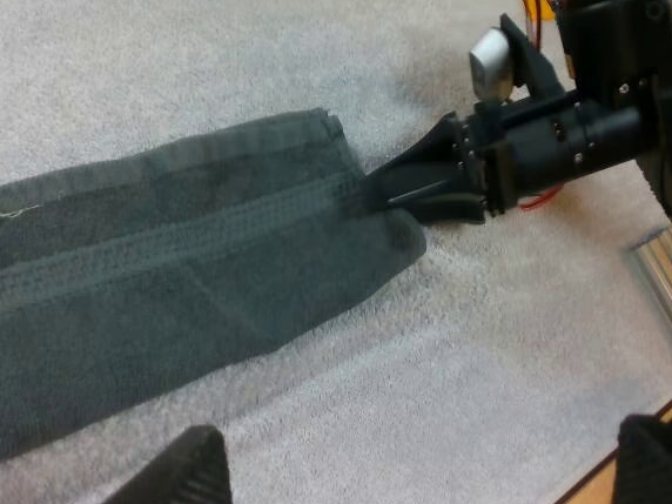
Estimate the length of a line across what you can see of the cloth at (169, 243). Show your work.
Physical size ~ 13.4 cm
Opposite edges: (134, 156), (220, 367)
Size in pixels = sqrt((220 - 134)**2 + (367 - 156)**2) = 228 px
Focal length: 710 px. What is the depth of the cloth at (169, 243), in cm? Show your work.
Depth = focal length * physical size / size in pixels = 710 * 13.4 / 228 = 41.7 cm
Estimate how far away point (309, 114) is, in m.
0.50
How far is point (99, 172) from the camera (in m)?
0.41
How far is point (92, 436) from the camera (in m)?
0.36
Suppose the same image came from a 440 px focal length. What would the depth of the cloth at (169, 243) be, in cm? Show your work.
Depth = focal length * physical size / size in pixels = 440 * 13.4 / 228 = 25.9 cm
